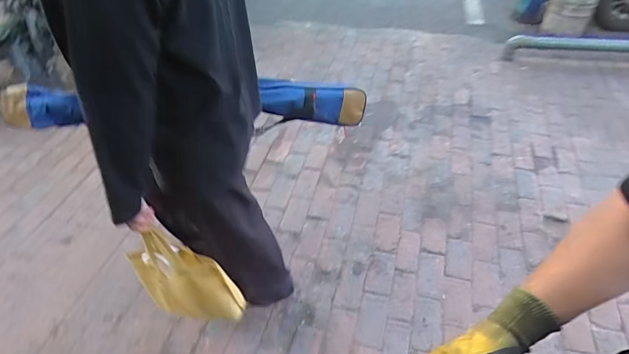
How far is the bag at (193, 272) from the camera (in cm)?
107.6
